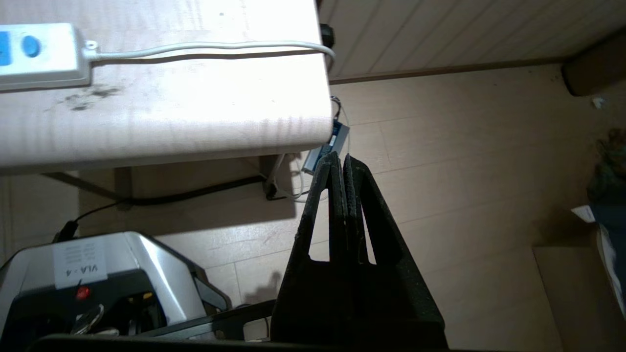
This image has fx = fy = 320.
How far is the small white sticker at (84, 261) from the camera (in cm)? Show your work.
Actual size ≈ 10.8 cm
Edge pixels: (54, 266), (105, 258)
Size in the image = sqrt((105 - 54)^2 + (266 - 258)^2) = 52 px
Depth = focal length * actual size / size in the image = 320 * 10.8 / 52 = 66.5 cm
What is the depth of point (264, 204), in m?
1.00
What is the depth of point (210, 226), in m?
0.96
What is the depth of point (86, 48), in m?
0.33
